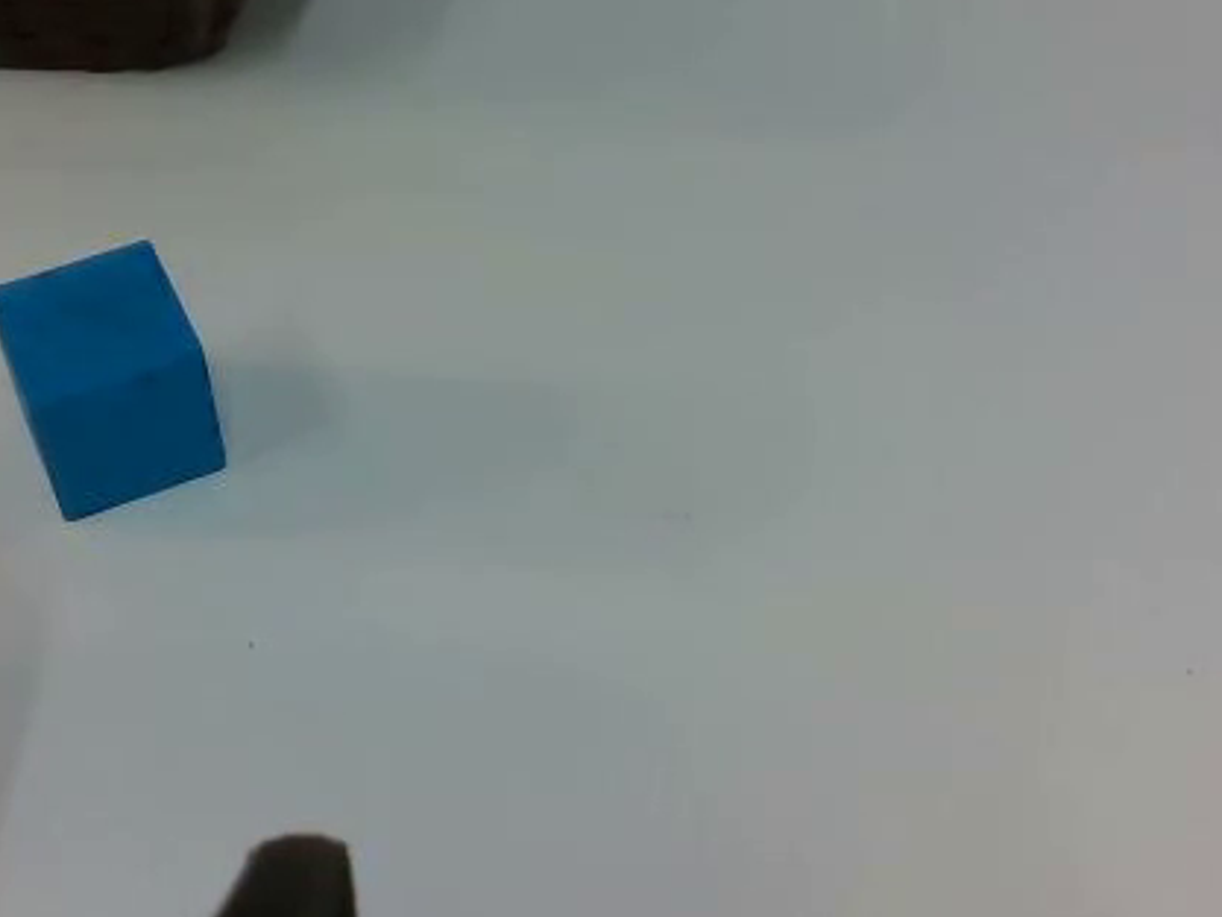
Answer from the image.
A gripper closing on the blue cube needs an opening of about 1.9 inches.
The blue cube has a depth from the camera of 18.9 inches.
